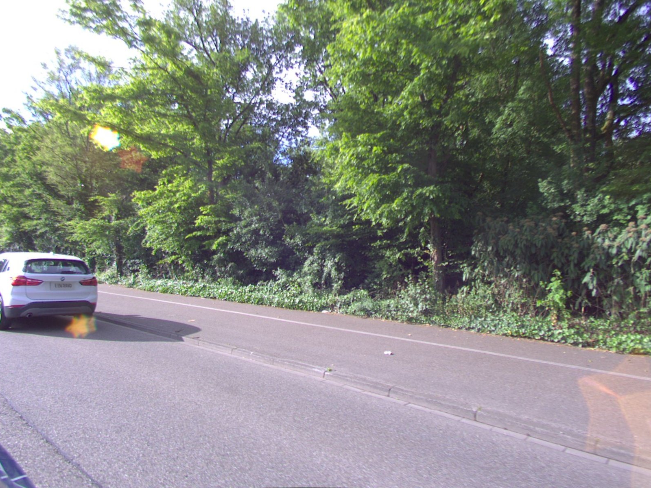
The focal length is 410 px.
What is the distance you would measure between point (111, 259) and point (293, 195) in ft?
40.7

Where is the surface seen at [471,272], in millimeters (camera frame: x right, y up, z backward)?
(3908, -751, -11062)

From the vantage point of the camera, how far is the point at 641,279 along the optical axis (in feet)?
24.9

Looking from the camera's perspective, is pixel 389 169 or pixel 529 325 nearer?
pixel 529 325

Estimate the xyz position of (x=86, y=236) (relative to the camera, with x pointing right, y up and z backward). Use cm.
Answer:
(-1215, 36, -2014)

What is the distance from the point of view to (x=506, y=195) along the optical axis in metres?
13.5

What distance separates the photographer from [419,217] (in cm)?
929

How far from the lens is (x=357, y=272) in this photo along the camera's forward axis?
12564 mm

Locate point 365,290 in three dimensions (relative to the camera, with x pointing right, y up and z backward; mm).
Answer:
(1217, -1385, -12628)

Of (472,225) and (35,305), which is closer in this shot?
(35,305)

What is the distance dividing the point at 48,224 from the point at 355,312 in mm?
24766

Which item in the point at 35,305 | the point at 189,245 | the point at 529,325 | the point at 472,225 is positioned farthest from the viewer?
the point at 189,245

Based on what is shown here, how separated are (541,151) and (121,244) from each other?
1865 cm

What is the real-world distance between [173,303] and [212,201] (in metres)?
4.79

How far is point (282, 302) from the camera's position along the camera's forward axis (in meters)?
11.8

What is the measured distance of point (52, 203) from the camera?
983 inches

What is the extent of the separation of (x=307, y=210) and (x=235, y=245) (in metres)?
3.52

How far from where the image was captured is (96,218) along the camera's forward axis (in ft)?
77.7

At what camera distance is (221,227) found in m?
15.3

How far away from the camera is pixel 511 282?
9203 mm

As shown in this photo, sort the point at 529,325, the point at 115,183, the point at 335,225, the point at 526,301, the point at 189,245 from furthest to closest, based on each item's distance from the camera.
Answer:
the point at 115,183
the point at 189,245
the point at 335,225
the point at 526,301
the point at 529,325

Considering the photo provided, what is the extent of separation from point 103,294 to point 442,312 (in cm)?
710

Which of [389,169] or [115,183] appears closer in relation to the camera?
[389,169]
